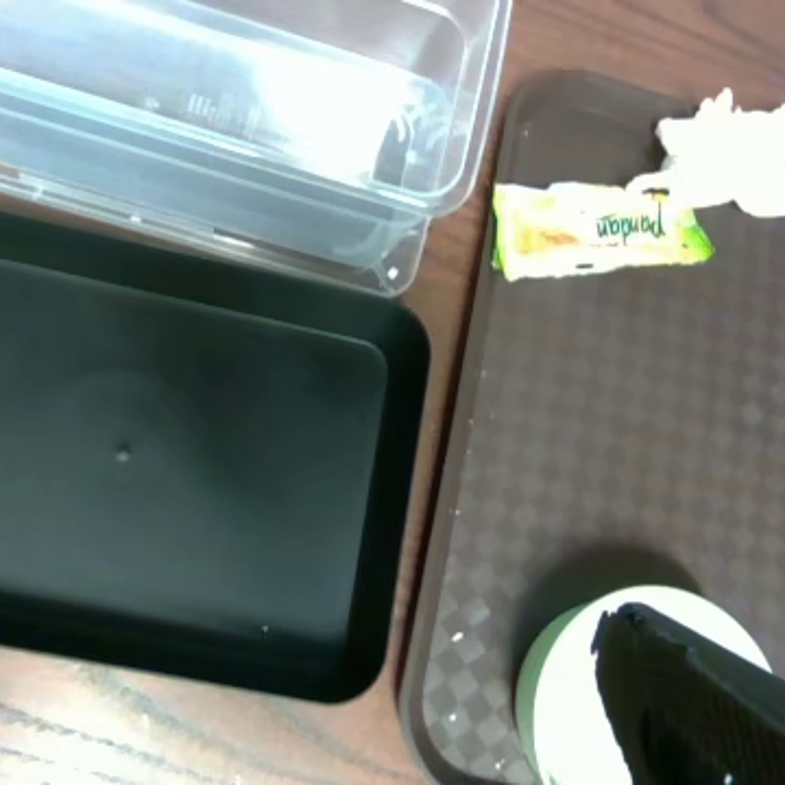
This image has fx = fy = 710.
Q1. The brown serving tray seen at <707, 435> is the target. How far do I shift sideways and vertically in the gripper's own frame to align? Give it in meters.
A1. right 0.232 m, down 0.120 m

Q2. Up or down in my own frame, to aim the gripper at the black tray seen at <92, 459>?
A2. down

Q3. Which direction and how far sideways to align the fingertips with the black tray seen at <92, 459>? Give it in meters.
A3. left 0.095 m

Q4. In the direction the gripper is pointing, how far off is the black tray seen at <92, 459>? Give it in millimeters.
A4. 223 mm

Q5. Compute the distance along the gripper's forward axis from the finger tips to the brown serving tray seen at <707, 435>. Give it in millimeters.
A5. 271 mm

